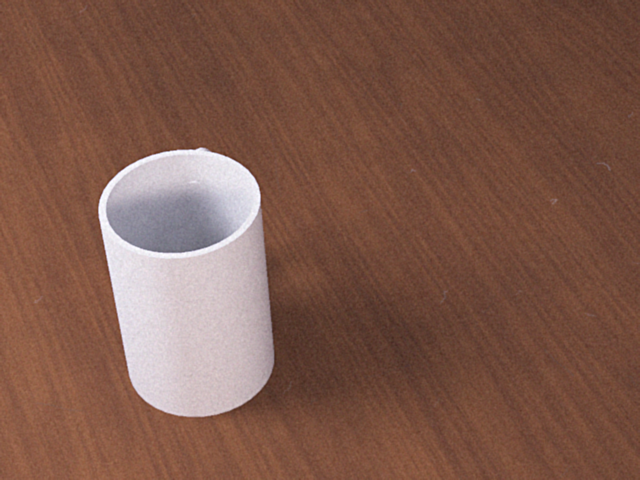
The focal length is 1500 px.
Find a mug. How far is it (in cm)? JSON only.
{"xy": [195, 297], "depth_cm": 69.2}
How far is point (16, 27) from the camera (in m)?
1.001
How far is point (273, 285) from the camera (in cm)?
81.5
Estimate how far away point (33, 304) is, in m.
0.811
